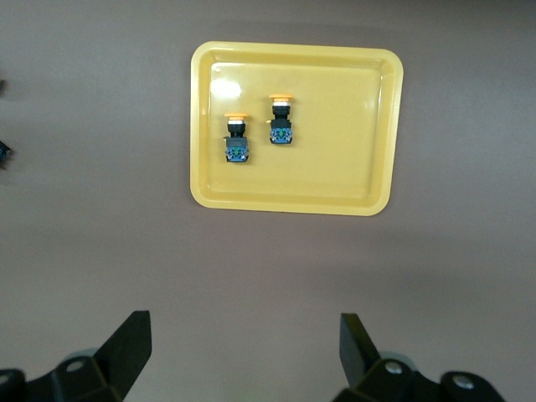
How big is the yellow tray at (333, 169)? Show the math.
Physical size ≈ 33.4 cm
Opposite edges: (191, 123), (395, 133)
Size in pixels = √((395 − 191)² + (133 − 123)²) = 204 px
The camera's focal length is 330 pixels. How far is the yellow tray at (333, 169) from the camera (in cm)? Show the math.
Depth = focal length × physical size ÷ size in pixels = 330 × 33.4 ÷ 204 = 54.0 cm
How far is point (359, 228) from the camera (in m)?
0.576
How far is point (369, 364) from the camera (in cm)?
11.2
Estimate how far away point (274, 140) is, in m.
0.528
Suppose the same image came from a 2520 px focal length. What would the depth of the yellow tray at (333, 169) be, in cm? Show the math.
Depth = focal length × physical size ÷ size in pixels = 2520 × 33.4 ÷ 204 = 412.6 cm
